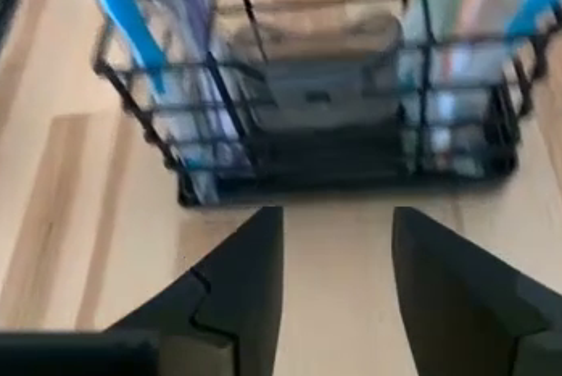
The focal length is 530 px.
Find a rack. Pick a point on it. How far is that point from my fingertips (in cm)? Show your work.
Where the fingertips would meet: pixel (339, 227), depth ≈ 10.9 cm
Rack: pixel (364, 96), depth ≈ 17.9 cm
Ahead = object depth - fingertip depth = 17.9 - 10.9 = 7.0 cm
Right of the fingertips ≈ 1.5 cm
Down from the fingertips ≈ -3.3 cm
Total distance = √(ahead² + right² + down²) = √(7.0² + 1.5² + (-3.3)²) = 7.9 cm
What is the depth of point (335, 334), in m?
0.214
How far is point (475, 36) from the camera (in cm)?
16.1
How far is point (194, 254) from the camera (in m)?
0.244
